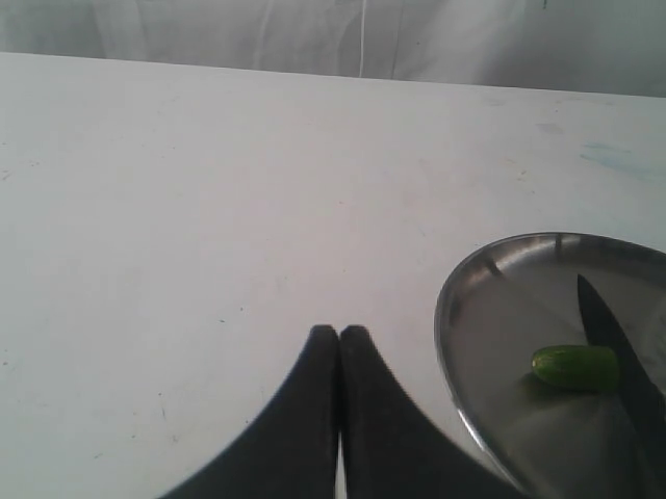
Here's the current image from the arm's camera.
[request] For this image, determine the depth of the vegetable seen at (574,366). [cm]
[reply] The vegetable seen at (574,366) is at a depth of 29.7 cm.
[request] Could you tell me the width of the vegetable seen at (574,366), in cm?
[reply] Edge to edge, the vegetable seen at (574,366) spans 2.6 cm.
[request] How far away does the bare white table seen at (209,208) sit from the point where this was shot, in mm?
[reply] The range from the camera to the bare white table seen at (209,208) is 432 mm.
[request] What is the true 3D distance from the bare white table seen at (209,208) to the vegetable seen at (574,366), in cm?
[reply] A string stretched from the bare white table seen at (209,208) to the vegetable seen at (574,366) would measure 29.4 cm.
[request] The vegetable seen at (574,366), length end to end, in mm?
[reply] The estimate for the length of the vegetable seen at (574,366) is 49 mm.
